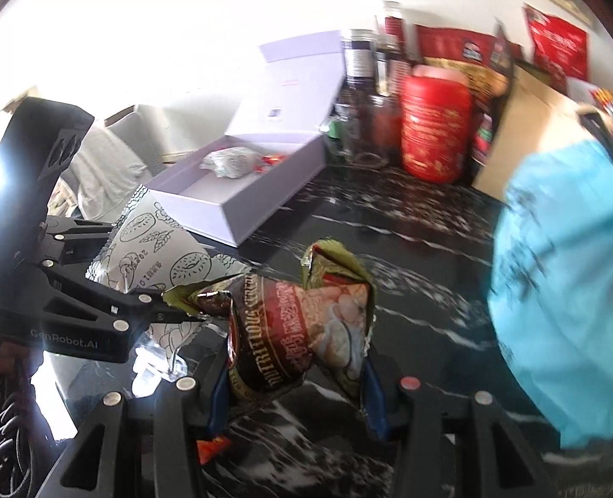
From the viewpoint of this photo, point (x=218, y=117) is 78.8 cm away.
The camera is separated from point (x=244, y=371) by 8.0 cm.
The depth of point (x=260, y=420) is 15.3 cm.
